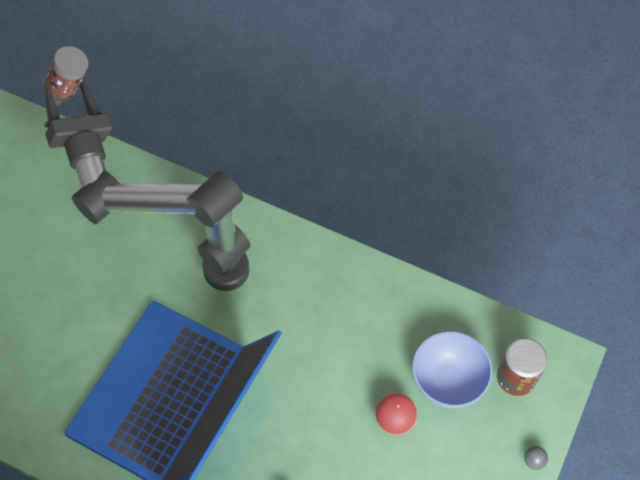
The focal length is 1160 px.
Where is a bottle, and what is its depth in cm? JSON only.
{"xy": [66, 73], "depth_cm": 206.6}
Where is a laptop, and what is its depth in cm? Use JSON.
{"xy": [167, 395], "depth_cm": 210.1}
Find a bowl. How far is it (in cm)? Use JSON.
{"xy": [452, 369], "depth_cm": 214.8}
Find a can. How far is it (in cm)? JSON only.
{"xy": [521, 367], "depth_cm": 204.0}
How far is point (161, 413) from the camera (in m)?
2.084
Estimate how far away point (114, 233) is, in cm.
226.1
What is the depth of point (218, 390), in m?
2.091
